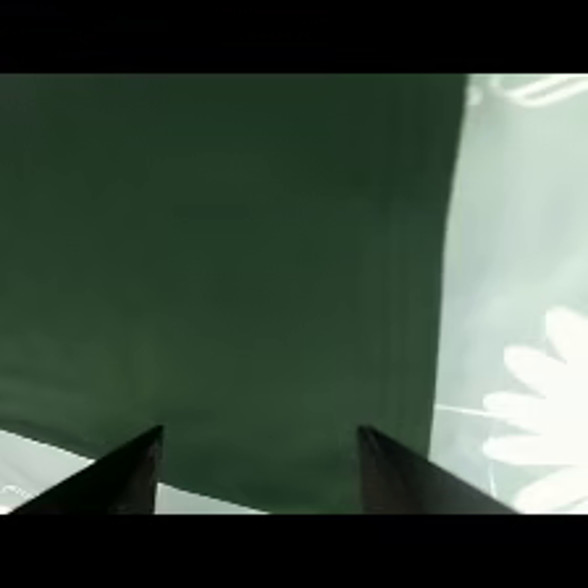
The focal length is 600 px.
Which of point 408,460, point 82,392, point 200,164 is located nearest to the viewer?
point 408,460

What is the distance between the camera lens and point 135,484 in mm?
161

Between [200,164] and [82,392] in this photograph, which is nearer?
[200,164]

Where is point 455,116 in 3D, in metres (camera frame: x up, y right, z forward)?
(0.064, 0.061, 0.183)

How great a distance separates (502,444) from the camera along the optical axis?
0.23 meters

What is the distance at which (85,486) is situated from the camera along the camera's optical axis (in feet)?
0.47

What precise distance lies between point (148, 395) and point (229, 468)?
0.05 metres

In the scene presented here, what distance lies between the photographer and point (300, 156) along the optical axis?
0.21m

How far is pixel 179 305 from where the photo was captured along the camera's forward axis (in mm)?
260

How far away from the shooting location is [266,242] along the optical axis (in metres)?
0.23

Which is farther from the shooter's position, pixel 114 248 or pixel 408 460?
pixel 114 248

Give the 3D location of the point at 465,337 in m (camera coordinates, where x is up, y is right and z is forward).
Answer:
(-0.004, 0.075, 0.214)

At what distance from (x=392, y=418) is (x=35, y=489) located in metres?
0.24

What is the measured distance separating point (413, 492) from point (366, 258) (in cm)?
9.3

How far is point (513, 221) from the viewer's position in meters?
0.19

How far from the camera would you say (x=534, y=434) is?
0.718ft

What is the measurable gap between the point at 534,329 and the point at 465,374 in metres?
0.03

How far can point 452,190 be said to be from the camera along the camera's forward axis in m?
0.19

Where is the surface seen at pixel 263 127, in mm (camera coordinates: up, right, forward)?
(69, 3, 209)

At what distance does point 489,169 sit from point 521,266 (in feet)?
0.11

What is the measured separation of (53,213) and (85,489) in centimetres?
15.8

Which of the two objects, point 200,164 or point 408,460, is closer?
point 408,460

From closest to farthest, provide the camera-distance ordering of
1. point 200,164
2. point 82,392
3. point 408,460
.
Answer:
point 408,460 → point 200,164 → point 82,392
